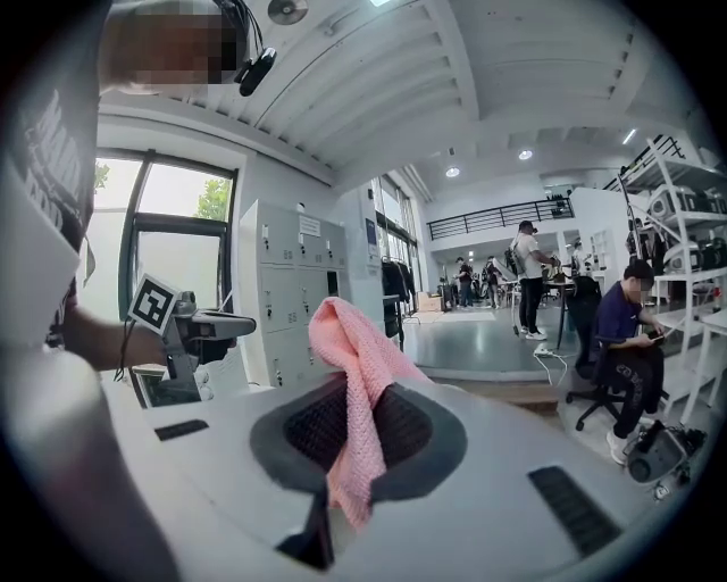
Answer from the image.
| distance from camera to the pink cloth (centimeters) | 10 |
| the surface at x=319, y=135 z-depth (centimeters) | 146 |
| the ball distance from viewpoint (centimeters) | no ball in view |
